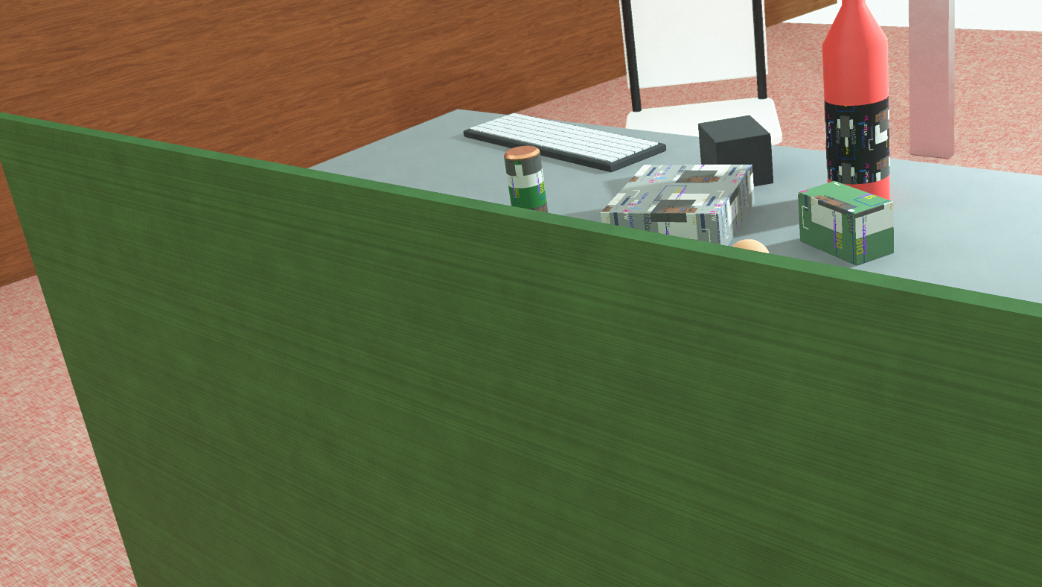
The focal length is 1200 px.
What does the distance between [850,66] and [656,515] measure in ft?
2.613

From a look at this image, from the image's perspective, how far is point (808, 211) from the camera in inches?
63.46

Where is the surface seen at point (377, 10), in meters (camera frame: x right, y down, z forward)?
(-0.607, -1.199, 5.099)

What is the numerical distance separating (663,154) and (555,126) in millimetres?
277

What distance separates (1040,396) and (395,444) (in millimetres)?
781

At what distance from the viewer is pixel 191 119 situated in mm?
4711

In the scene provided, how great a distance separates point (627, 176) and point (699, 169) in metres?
0.230

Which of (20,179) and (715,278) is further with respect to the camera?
(20,179)

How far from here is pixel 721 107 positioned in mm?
3611

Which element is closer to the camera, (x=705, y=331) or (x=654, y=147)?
(x=705, y=331)

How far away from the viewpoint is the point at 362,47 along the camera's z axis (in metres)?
5.097

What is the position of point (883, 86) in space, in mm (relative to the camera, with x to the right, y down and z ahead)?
(500, -285, 1663)

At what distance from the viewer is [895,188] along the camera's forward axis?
1.786m

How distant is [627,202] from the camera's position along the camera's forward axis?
5.594 feet

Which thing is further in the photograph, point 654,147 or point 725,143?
point 654,147

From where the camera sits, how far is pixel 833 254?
158.9 centimetres

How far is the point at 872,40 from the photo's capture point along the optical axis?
163.4 cm
